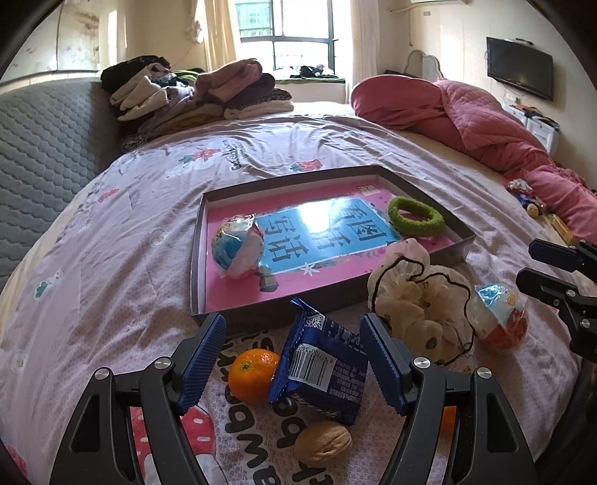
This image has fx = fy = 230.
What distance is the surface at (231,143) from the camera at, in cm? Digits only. 57.8
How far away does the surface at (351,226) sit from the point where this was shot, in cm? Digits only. 27.7
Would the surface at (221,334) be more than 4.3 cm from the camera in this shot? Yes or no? Yes.
